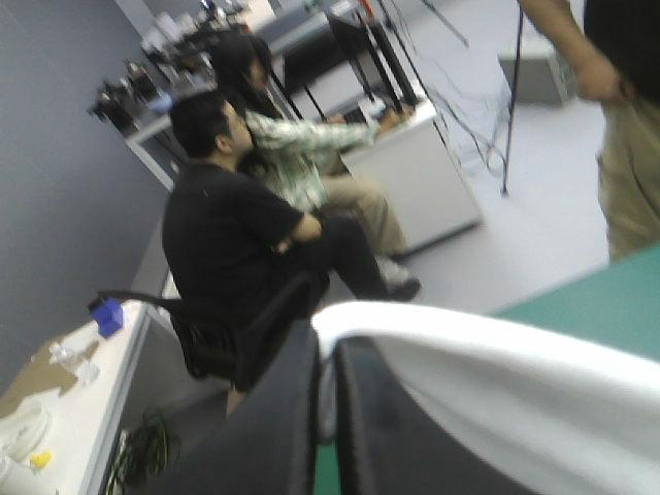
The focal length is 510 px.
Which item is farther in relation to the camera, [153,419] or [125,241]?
[125,241]

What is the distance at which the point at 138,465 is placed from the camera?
7.583ft

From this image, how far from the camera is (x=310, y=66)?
8.931 feet

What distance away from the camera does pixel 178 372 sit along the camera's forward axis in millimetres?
2335

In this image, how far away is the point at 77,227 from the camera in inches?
127.39

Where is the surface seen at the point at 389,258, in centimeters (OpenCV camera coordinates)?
(28.6, 16.5, 230.8)

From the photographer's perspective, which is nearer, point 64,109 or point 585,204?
point 585,204

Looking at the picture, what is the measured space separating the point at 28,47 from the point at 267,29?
6.148 ft

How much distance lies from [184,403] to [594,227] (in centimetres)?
196.9

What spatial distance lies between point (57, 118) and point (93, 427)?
8.730 ft

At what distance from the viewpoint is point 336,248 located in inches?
72.68

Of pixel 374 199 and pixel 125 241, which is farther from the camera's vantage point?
pixel 125 241

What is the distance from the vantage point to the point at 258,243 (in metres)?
1.693

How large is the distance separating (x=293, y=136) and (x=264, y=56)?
435mm

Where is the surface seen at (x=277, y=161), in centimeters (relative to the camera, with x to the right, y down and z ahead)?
(-20.7, -26.0, 218.2)

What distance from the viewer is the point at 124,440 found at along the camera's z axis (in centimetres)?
248.8

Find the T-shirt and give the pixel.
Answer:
(495, 383)

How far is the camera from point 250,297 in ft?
5.590
